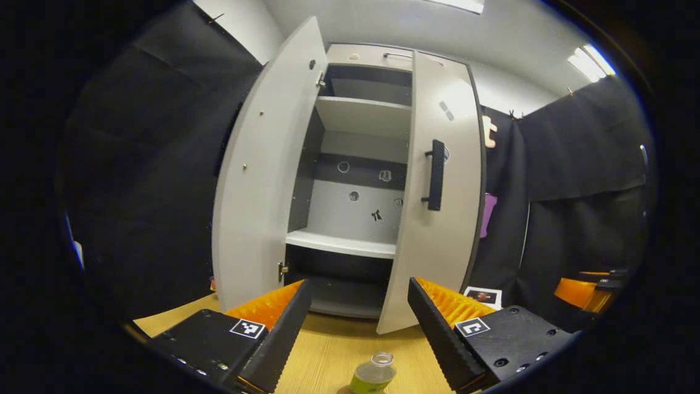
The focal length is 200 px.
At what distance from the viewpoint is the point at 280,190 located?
37.9 centimetres

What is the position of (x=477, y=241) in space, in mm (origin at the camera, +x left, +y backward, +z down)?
(-307, -394, 123)

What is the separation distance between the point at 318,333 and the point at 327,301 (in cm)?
15.0

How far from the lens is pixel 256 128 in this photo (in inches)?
9.55

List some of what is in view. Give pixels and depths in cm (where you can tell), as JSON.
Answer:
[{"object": "small clear bottle", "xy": [372, 373]}, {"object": "black handle", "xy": [436, 175], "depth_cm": 34.1}, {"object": "grey cabinet", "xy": [354, 217], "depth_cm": 71.6}]

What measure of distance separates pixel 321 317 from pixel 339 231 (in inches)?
14.69

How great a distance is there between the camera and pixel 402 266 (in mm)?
341

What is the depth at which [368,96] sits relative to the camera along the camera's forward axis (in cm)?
67.6

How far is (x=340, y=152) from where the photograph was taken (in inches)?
28.48

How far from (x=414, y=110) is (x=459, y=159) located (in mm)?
159

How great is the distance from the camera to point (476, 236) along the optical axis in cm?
39.7

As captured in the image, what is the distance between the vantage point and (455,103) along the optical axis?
38.6cm

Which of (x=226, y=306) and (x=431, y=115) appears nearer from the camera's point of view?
(x=226, y=306)

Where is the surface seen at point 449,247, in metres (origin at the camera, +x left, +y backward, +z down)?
(-0.216, -0.376, 0.127)

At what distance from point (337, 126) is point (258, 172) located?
1.615 ft

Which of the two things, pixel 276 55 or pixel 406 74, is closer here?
pixel 276 55

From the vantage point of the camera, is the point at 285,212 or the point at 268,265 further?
the point at 285,212

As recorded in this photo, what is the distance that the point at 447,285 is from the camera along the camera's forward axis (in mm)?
379
